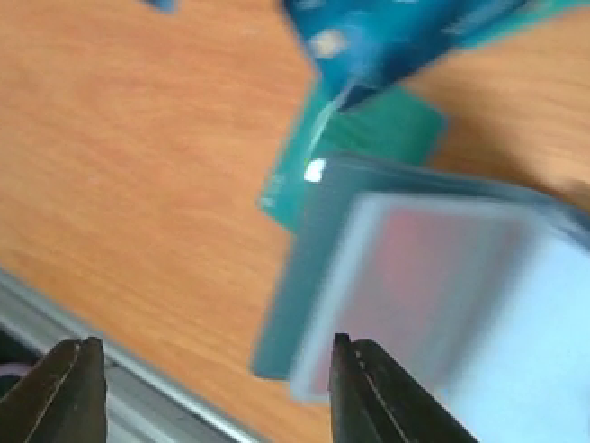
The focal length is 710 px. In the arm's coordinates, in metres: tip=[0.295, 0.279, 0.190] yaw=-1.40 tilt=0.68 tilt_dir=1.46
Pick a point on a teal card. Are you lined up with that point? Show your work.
Teal card: pixel (394, 128)
Going straight down, the gripper lands at: (555, 109)
Gap right in the image: about -0.055 m
Gap up in the image: about -0.016 m
Image right, in the arm's axes = (cos(yaw), sin(yaw)) = (cos(-1.40), sin(-1.40)) = (0.170, -0.985)
Image up, in the arm's axes = (-sin(yaw), cos(yaw)) = (0.985, 0.170)
Move = gap right * image right + gap up * image up = -0.055 * (0.170, -0.985) + (-0.016) * (0.985, 0.170) = (-0.025, 0.051) m
New position = tip + move = (0.295, 0.279) + (-0.025, 0.051) = (0.270, 0.330) m
Distance to move = sqrt((-0.025)^2 + 0.051^2) = 0.057 m
Lined up (within 0.02 m)? 0.057 >= 0.02, so no
